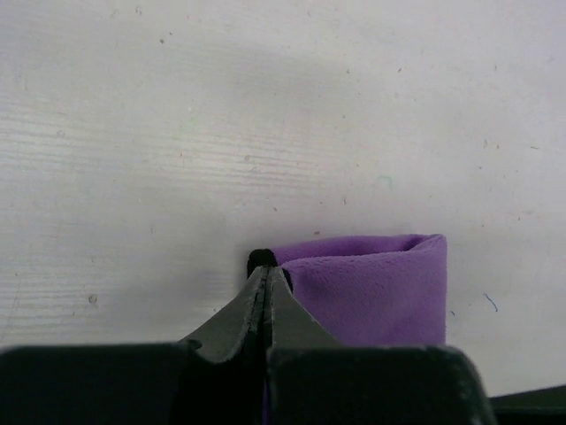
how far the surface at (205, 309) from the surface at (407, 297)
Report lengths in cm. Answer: 12.4 centimeters
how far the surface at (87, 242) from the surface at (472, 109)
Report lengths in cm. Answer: 29.1 centimeters
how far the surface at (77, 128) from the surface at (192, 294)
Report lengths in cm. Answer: 10.6 centimeters
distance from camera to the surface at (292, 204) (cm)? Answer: 22.0 centimeters
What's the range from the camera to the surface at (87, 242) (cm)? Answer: 17.7 centimeters
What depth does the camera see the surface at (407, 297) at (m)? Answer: 0.216 meters
